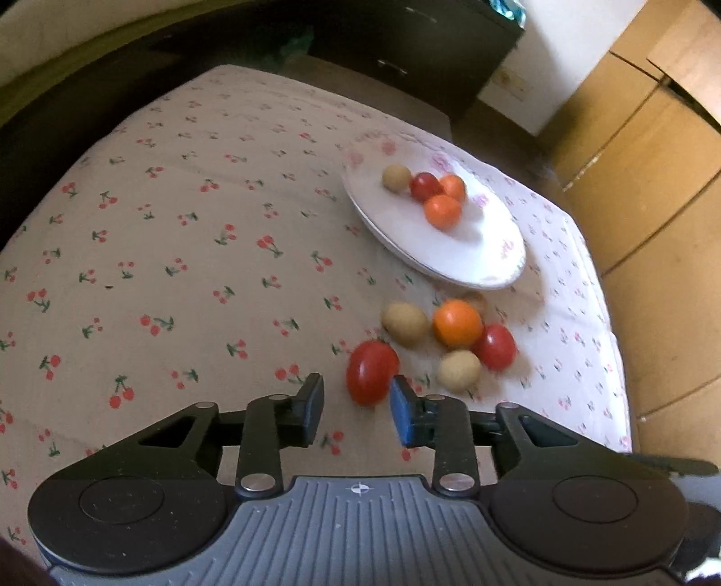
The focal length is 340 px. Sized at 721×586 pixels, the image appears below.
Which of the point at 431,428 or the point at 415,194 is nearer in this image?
the point at 431,428

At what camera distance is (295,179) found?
0.259 meters

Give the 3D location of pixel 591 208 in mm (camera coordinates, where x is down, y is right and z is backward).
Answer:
(-310, 751, -869)

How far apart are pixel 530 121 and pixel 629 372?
3.810 ft

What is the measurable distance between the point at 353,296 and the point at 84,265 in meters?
0.177

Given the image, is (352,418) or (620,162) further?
(620,162)

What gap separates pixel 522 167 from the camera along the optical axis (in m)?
1.244

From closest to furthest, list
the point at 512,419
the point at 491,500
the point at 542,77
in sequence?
1. the point at 491,500
2. the point at 512,419
3. the point at 542,77

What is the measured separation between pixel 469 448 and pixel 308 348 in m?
0.132

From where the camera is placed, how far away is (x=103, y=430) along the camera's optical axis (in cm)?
12.0

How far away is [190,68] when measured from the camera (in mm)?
311

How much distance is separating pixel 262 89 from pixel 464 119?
117.3cm

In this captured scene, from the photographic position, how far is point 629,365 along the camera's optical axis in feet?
2.022

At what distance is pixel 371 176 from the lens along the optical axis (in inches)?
11.23

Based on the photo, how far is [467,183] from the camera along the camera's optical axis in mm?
330

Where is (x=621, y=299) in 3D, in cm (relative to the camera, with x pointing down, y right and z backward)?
(-1.2, 69.4, -69.6)

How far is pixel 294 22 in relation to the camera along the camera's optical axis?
60.2 centimetres

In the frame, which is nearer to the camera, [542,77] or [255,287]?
[255,287]

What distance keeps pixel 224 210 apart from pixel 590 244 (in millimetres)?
1039

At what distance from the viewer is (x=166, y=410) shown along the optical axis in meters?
0.141

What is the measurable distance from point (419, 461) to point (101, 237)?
24.0 cm

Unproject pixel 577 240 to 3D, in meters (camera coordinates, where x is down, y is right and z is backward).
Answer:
(-0.099, 0.335, -0.431)

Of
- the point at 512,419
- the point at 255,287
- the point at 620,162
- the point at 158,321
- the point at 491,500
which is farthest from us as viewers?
the point at 620,162
